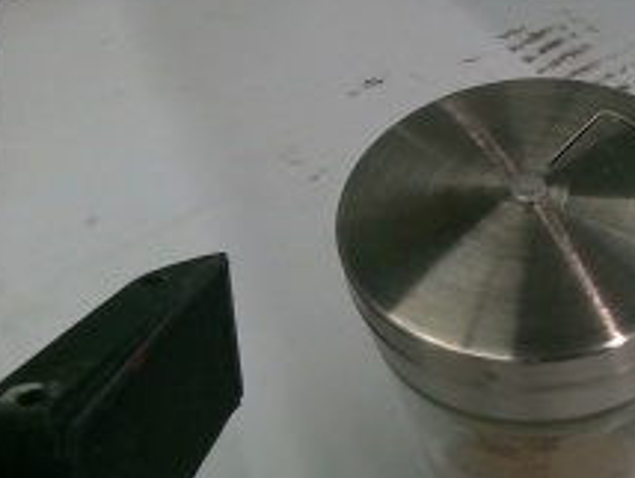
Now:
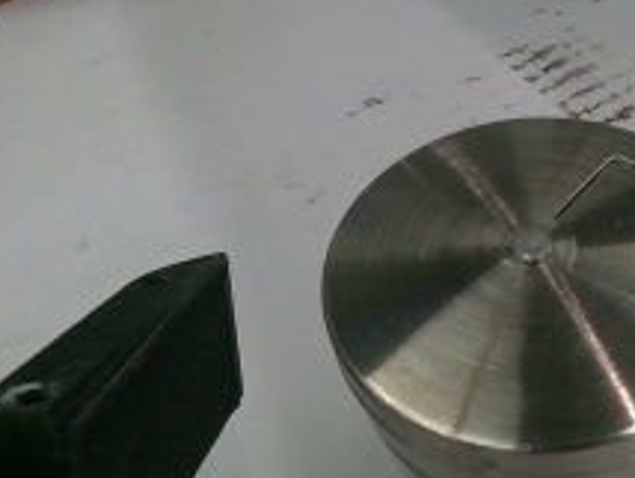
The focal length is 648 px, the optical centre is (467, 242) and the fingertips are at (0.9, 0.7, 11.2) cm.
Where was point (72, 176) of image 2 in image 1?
[80, 155]
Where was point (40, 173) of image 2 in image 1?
[48, 152]
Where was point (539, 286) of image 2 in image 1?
[533, 223]
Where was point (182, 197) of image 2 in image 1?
[188, 174]
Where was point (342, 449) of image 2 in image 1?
[346, 411]
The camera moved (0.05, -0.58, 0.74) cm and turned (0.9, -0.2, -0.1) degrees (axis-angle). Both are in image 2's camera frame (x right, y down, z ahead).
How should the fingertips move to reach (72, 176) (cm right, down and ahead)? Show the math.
In image 1: (80, 155)
Lens distortion: small
Without the rotation = (80, 155) rotated by (-0.9, 0.2, 0.1) degrees = (84, 165)
Disparity in x = 84 - 72 = 12 px
Pixels from centre = 84 - 467 = -383 px
Depth = (focal length × move right - pixels from centre × move ahead) / disparity = (648 × 0.05 - (-383) × 0.74) / 12 = (32.4 - (-283.42)) / 12 = 315.82 / 12 = 26.3 cm
Right of the camera = (x - centre x) × depth / focal length = (72 - 467) × 26.3 / 648 = -16.0 cm
Down from the camera = (y - centre y) × depth / focal length = (176 - 242) × 26.3 / 648 = -2.7 cm
From the fingertips = (right, down, depth) - fingertips = (-16.0, -2.7, 26.3) - (0.9, 0.7, 11.2) = (-16.9, -3.4, 15.1) cm
Between the fingers? no
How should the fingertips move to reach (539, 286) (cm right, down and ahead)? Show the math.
In image 1: (533, 223)
Lens distortion: small
Without the rotation = (533, 223) rotated by (-0.9, 0.2, 0.1) degrees = (535, 233)
Disparity in y = 233 - 286 = -53 px
Pixels from centre = 233 - 242 = -9 px
Depth = (focal length × move down - pixels from centre × move ahead) / disparity = (648 × (-0.58) - (-9) × 0.74) / (-53) = (-375.84 - (-6.66)) / (-53) = -369.18 / (-53) = 7.0 cm
Right of the camera = (x - centre x) × depth / focal length = (539 - 467) × 7.0 / 648 = 0.8 cm
Down from the camera = (y - centre y) × depth / focal length = (286 - 242) × 7.0 / 648 = 0.5 cm
From the fingertips = (right, down, depth) - fingertips = (0.8, 0.5, 7.0) - (0.9, 0.7, 11.2) = (-0.1, -0.2, -4.2) cm
Between the fingers? maybe
